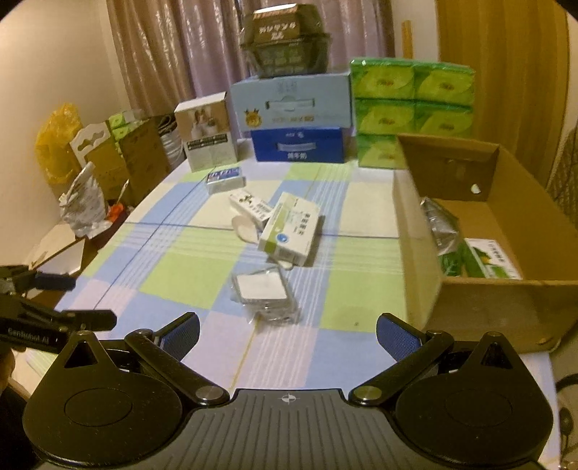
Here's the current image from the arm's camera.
Operator: I'd like the distance from the camera to pixel (477, 132).
Robot: Depth: 0.622 m.
Operator: What distance separates pixel (457, 325) from the camera?
Robot: I'd estimate 0.205 m.
Operator: Pixel (457, 325) from pixel (244, 228), distance?
Robot: Around 0.374 m.
